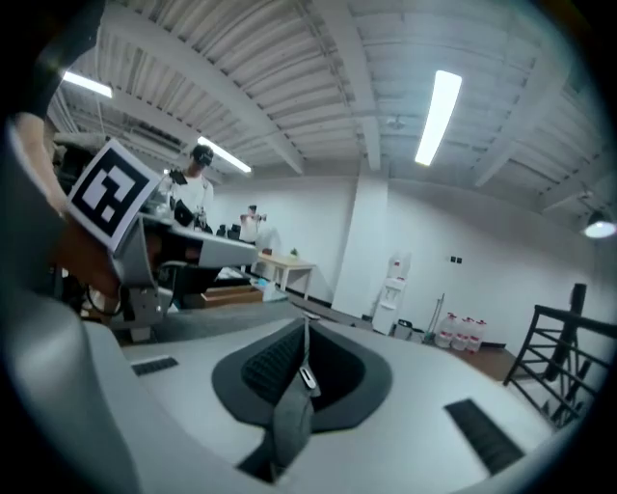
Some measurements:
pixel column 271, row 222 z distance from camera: 349 centimetres
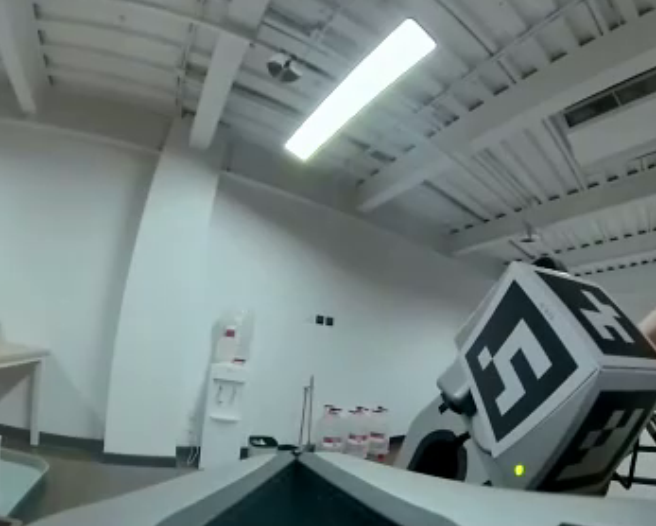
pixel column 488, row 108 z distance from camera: 212 centimetres
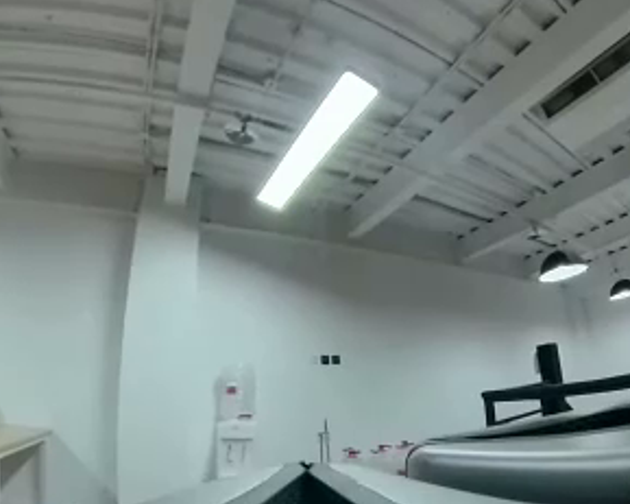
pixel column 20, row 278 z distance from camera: 217 centimetres
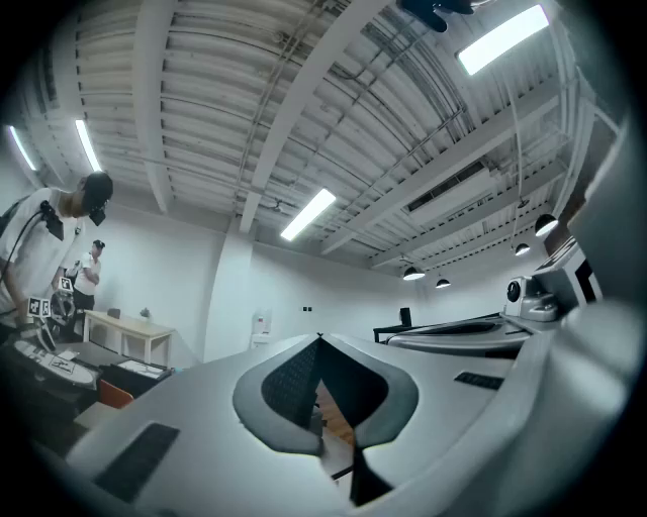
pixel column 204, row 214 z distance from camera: 255 centimetres
